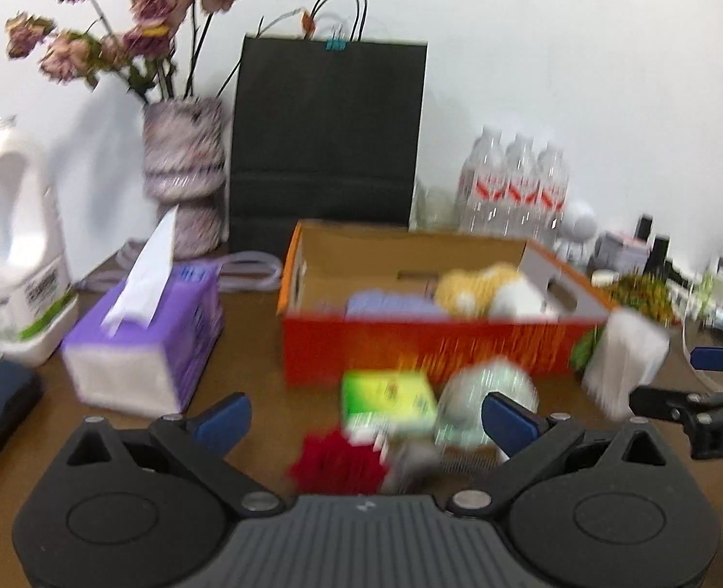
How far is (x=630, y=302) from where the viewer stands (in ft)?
1.358

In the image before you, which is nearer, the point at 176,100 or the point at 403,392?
the point at 403,392

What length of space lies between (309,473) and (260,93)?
44.5 centimetres

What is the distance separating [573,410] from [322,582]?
1.040 ft

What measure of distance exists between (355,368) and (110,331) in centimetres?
18.8

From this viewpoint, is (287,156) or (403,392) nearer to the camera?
(403,392)

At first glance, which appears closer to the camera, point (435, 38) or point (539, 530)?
point (539, 530)

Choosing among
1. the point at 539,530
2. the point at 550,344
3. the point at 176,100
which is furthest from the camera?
the point at 176,100

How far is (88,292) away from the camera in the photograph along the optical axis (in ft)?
1.279

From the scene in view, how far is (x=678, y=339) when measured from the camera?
40.6 cm

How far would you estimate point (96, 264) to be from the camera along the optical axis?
608 mm

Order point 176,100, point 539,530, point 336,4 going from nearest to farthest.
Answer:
1. point 539,530
2. point 176,100
3. point 336,4

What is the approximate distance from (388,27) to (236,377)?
554mm

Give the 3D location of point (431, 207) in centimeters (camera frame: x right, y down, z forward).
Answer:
(11.7, -14.6, 59.0)

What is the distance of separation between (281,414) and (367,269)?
0.872ft

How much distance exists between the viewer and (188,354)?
254 millimetres

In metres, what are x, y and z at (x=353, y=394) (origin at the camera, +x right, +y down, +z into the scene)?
(-0.006, 0.073, 0.258)

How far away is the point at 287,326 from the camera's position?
9.98 inches

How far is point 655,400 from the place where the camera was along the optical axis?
149 mm

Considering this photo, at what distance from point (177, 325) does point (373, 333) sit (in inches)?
5.64

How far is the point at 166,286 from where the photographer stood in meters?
0.265

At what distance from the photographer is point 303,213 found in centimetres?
49.0

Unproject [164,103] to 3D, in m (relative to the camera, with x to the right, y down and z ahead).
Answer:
(-0.267, -0.261, 0.392)
